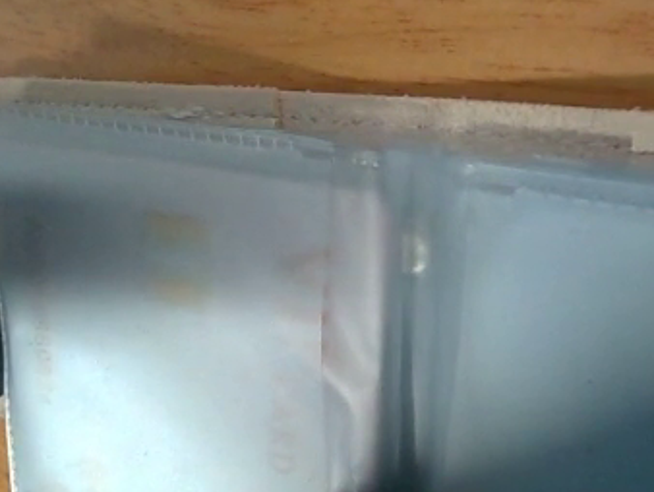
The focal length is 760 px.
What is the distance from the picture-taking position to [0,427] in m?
0.156

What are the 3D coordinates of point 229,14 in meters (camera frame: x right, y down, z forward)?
(-0.012, -0.028, 0.096)

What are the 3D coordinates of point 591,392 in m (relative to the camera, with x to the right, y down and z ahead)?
(0.027, 0.015, 0.077)

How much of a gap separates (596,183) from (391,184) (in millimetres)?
23

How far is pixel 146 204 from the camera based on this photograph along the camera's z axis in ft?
0.346

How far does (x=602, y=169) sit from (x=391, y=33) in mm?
27

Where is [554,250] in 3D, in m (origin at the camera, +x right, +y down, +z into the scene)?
(0.023, 0.001, 0.076)

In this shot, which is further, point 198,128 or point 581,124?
point 198,128

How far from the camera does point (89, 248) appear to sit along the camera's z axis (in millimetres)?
113

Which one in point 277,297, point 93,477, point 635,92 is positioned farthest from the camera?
point 93,477

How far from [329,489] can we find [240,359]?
0.067ft

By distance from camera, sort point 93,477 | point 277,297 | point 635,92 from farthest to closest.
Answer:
1. point 93,477
2. point 277,297
3. point 635,92

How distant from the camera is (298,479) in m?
0.099

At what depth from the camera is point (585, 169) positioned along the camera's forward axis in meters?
0.072

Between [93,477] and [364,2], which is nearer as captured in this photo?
[364,2]

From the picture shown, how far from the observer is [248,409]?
0.102m

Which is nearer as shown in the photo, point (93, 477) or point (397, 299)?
point (397, 299)

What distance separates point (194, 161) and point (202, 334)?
23mm

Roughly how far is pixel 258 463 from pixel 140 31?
6.1 centimetres

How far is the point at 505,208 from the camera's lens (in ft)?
0.256

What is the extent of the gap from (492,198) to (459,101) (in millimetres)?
11

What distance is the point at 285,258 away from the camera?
0.095m

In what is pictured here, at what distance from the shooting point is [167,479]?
108mm
